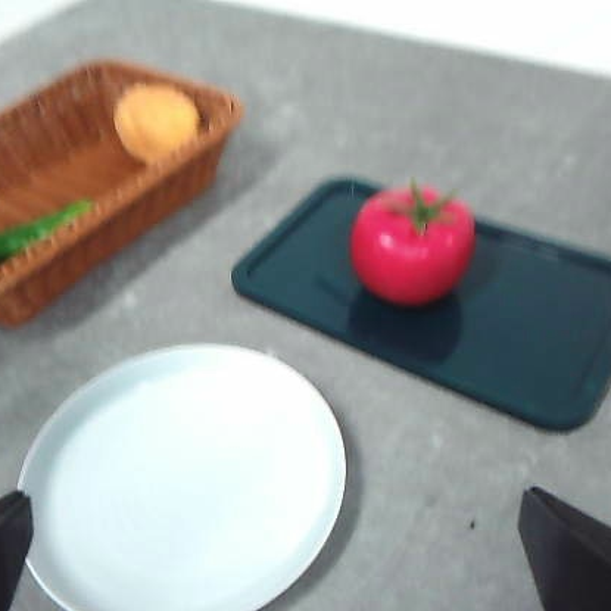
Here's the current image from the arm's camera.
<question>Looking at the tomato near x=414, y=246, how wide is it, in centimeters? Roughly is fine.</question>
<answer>I'd put it at 8cm.</answer>
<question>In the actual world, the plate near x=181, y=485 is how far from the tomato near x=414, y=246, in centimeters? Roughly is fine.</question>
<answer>Around 21cm.</answer>
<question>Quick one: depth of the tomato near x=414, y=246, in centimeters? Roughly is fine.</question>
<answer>Depth: 42cm.</answer>
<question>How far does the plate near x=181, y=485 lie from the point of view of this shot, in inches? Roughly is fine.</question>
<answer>15in or so.</answer>
